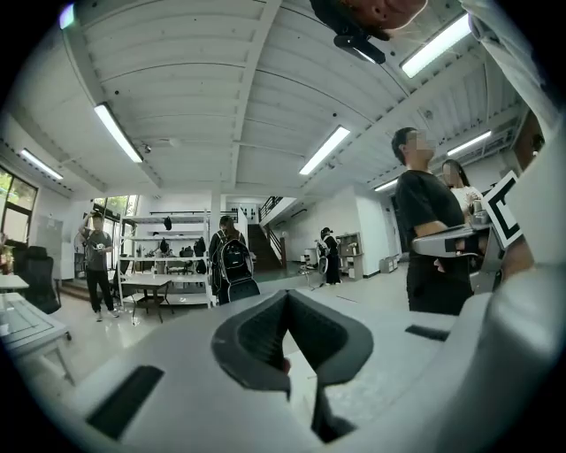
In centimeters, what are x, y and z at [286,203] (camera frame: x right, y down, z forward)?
(6.8, -78.2, 459.1)

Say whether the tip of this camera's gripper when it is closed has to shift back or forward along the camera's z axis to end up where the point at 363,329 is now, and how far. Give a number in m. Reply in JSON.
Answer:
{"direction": "back", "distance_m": 0.061}

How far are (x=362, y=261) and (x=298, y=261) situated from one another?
2530mm

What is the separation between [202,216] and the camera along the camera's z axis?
248.9cm

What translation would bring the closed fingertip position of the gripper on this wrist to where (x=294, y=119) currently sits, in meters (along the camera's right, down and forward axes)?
(0.137, -1.617, 1.547)

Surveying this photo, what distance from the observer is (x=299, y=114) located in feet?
5.184

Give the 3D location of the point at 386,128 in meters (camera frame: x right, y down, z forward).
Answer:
(1.667, -1.575, 1.567)

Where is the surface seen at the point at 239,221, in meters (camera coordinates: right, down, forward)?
(-1.680, -0.147, 4.864)

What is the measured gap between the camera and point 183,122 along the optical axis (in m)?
1.317

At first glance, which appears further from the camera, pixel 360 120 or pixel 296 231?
pixel 296 231

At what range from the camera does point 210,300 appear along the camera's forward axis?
7.038ft

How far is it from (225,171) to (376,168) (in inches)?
148.66

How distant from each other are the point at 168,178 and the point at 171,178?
2.65 inches

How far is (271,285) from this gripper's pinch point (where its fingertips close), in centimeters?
342.4

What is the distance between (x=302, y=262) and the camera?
5019 millimetres

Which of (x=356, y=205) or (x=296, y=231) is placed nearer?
(x=356, y=205)

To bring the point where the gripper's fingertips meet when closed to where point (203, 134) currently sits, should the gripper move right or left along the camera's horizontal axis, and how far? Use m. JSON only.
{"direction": "left", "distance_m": 1.224}

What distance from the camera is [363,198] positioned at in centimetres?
376.8

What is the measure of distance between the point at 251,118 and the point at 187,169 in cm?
177.0

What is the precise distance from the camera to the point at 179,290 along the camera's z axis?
2409 mm

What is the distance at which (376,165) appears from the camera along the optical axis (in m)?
2.897

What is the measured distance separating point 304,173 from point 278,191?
4.333ft

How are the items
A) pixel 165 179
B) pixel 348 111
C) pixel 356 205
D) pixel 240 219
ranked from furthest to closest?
pixel 240 219 > pixel 356 205 > pixel 165 179 > pixel 348 111

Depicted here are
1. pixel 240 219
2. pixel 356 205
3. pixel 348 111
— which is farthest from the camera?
pixel 240 219

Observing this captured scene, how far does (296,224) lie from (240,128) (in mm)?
4111

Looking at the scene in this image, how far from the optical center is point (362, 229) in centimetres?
343.2

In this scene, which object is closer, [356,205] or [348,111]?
[348,111]
